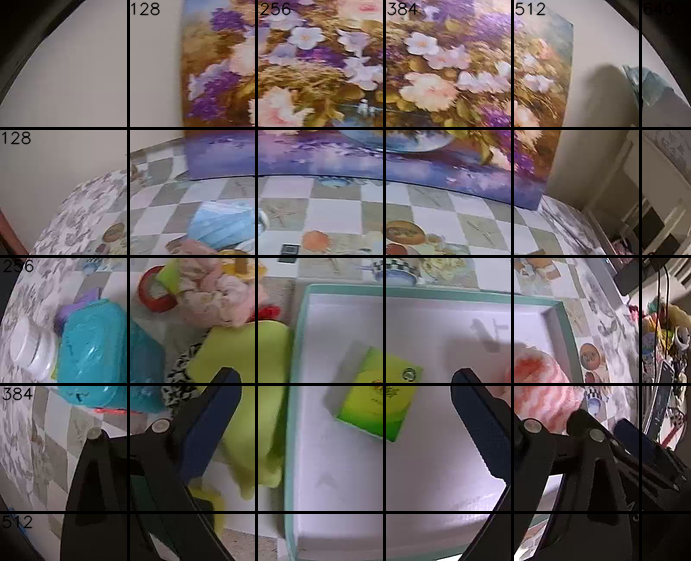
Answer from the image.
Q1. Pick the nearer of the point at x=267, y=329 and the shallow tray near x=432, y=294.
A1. The point at x=267, y=329 is the nearer one.

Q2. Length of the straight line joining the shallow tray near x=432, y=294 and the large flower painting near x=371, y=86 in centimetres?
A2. I'd say 27.5 centimeters.

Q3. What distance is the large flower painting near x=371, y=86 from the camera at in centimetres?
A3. It's roughly 26.3 centimeters from the lens.

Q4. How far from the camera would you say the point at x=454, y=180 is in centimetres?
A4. Looks like 34.8 centimeters.

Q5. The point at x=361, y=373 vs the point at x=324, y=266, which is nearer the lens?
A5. The point at x=361, y=373 is the nearer one.

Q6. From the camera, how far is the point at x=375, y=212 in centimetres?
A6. It's roughly 32.0 centimeters from the lens.

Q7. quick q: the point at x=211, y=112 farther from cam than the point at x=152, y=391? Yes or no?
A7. yes

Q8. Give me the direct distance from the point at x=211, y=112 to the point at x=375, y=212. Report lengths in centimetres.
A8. 28.1 centimeters or so.

